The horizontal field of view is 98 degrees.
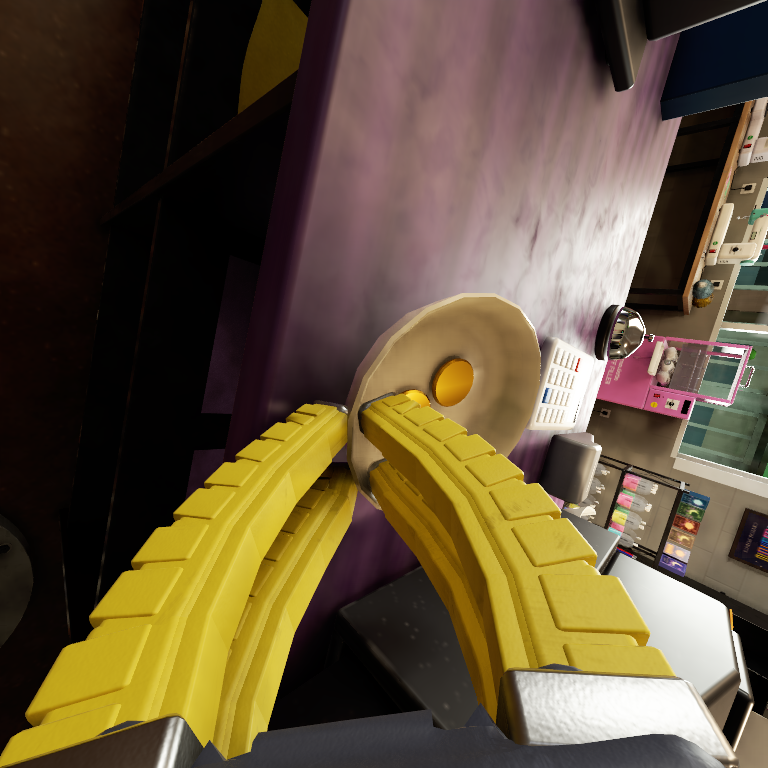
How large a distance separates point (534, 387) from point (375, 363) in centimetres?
10.1

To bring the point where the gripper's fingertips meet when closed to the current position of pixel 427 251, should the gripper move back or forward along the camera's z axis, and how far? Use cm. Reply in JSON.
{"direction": "forward", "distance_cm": 4.7}

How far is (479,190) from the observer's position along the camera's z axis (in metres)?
0.211

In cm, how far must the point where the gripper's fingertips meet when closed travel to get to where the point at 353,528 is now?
8.6

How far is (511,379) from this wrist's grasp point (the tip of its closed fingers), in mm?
95

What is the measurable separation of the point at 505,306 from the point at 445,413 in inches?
2.62

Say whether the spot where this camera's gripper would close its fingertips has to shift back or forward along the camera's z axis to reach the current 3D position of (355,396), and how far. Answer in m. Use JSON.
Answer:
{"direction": "back", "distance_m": 0.019}

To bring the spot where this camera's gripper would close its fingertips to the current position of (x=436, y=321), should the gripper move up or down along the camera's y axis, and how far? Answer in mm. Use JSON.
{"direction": "up", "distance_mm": 56}

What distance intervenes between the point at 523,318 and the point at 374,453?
95 mm

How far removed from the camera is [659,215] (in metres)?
3.160

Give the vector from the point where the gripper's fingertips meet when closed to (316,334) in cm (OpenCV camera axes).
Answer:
(-2.0, -4.9, 0.8)

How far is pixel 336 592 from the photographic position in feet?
0.678

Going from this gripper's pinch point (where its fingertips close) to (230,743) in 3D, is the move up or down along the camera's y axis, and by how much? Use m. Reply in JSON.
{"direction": "down", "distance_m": 0.046}

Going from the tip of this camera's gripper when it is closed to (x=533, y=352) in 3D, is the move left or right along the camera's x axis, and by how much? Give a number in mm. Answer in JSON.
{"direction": "right", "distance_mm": 85}

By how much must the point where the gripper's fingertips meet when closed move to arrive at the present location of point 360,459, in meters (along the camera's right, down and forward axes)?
(-0.001, 0.008, 0.011)

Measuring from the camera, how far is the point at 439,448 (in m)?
0.100

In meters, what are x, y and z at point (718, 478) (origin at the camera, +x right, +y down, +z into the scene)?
(2.748, 0.776, 2.748)

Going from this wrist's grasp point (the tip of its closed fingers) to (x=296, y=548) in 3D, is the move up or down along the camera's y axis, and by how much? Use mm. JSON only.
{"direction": "down", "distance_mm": 26}

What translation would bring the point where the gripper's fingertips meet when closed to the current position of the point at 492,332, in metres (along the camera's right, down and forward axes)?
(0.065, -0.053, 0.025)

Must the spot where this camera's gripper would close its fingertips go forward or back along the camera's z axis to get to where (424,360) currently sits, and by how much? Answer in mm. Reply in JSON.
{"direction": "forward", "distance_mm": 19}
